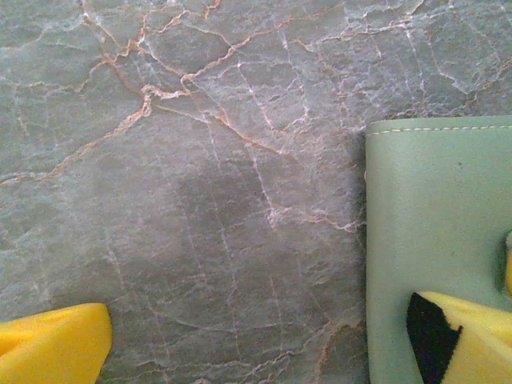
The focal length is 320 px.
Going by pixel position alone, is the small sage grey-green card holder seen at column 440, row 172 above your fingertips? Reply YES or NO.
YES
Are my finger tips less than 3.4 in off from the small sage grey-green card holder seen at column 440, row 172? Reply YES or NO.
YES
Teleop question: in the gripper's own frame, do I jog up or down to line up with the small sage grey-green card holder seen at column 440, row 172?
up
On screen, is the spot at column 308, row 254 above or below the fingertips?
above
